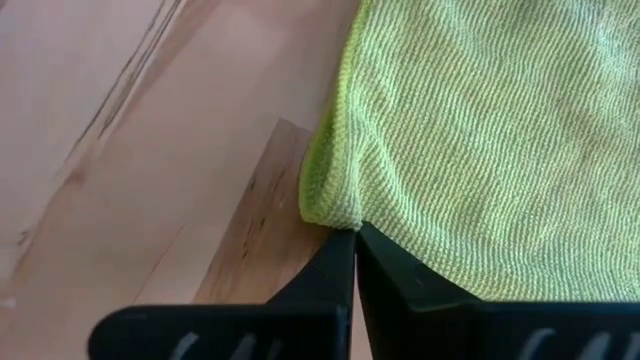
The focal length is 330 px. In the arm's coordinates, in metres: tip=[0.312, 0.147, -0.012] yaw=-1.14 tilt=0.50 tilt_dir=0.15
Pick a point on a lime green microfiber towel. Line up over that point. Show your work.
Lime green microfiber towel: pixel (474, 153)
Where the gripper would land: (354, 236)
Error right in the picture ≈ 0.043 m
Error up in the picture ≈ 0.029 m
Picture right, in the arm's axes = (cos(yaw), sin(yaw)) = (cos(-1.14), sin(-1.14)) = (0.418, -0.909)
Picture up, in the arm's axes = (-sin(yaw), cos(yaw)) = (0.909, 0.418)
Move = error right × picture right + error up × picture up = 0.043 × (0.418, -0.909) + 0.029 × (0.909, 0.418) = (0.044, -0.027) m
Target = tip + move = (0.312, 0.147) + (0.044, -0.027) = (0.356, 0.120) m
Distance to move = √(0.044² + (-0.027)²) = 0.052 m
Lined up to begin with (within 0.02 m)? 0.052 ≥ 0.02, so no
